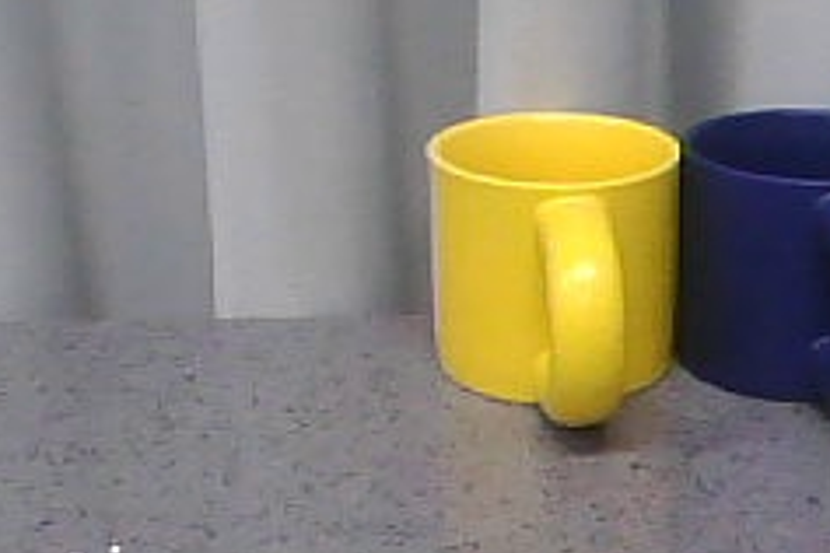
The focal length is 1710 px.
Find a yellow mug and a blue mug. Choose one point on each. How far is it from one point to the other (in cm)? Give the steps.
Yellow mug: pixel (551, 204), depth: about 56.5 cm
Blue mug: pixel (800, 197), depth: about 56.8 cm
Offset in the image plane: about 8.2 cm
Depth offset = 56.8 - 56.5 = 0.3 cm
Total distance = sqrt(offset in the image plane^2 + depth offset^2) = sqrt(8.2^2 + 0.3^2) = 8.2 cm
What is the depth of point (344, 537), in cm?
51.7
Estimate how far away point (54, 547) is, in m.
0.510
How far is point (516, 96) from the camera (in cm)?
64.6
